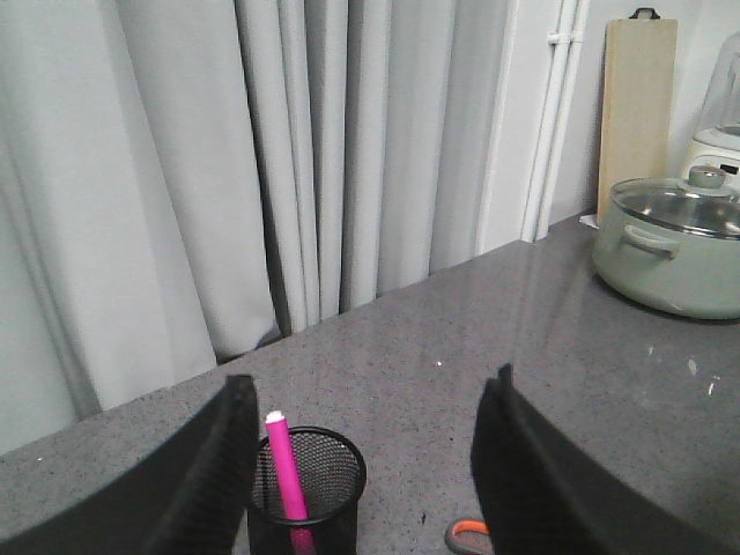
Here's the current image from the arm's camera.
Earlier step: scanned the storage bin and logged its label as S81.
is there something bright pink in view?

Yes, there's a bright pink stick-like item in view.

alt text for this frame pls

Wrist-camera view of a dark speckled countertop with kitchen items, backed by pale grey curtains.

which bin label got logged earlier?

S81

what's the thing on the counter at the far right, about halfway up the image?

It's a pale green cooking pot with a glass lid.

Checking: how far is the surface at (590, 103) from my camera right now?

42.1 inches

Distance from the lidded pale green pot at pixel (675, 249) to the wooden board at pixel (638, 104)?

19.9 inches

